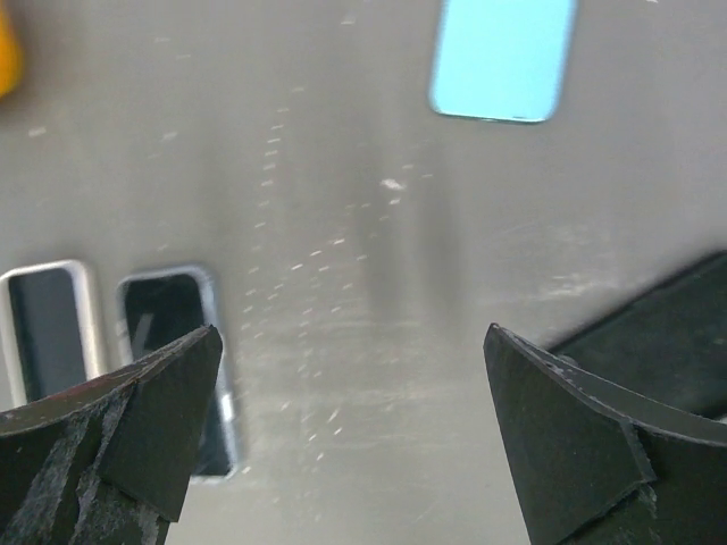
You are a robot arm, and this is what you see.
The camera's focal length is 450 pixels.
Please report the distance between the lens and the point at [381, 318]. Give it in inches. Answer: Around 11.2in
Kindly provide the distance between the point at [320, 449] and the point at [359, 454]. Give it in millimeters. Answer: Around 27mm
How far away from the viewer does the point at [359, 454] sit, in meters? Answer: Around 0.293m
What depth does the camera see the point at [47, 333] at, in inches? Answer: Around 12.8in
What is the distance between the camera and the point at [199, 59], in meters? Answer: Around 0.299m
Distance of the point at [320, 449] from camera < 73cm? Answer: Yes
